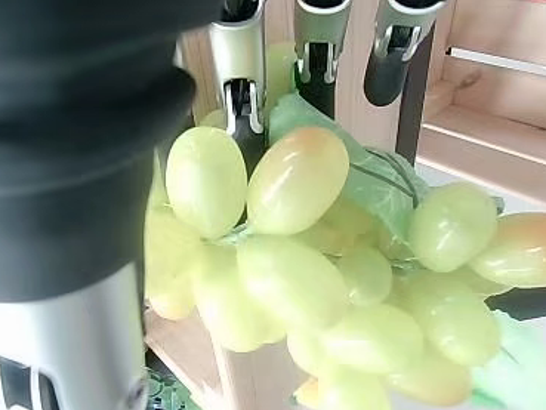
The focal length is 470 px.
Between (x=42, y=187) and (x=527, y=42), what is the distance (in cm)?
59.5

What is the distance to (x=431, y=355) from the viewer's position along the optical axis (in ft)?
0.433

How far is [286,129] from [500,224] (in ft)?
0.223

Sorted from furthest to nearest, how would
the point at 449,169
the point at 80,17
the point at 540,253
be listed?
1. the point at 449,169
2. the point at 540,253
3. the point at 80,17

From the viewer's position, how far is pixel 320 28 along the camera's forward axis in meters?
0.151

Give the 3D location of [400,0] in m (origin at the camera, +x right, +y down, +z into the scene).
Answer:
(0.035, -0.056, 0.132)

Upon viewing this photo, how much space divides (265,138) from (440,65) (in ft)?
1.718

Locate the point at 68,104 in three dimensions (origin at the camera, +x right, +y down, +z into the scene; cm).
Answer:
(-2.2, -1.1, 5.1)

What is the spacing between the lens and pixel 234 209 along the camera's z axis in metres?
0.129

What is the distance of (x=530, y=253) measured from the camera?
12.4 centimetres

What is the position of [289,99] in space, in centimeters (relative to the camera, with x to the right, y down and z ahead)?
(0.6, -3.6, 16.3)

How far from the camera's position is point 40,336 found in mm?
64

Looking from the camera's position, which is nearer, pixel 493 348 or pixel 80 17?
pixel 80 17

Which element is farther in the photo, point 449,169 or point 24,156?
point 449,169

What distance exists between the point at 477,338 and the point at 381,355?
26 mm

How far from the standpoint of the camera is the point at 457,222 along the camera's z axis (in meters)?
0.124

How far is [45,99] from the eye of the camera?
0.161 feet

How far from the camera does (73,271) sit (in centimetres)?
6.1

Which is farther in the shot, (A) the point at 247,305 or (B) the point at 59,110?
(A) the point at 247,305

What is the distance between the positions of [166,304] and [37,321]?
95 millimetres

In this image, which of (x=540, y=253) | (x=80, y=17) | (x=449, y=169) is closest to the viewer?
(x=80, y=17)

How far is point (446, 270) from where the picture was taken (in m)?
0.131

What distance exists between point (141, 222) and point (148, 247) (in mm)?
82
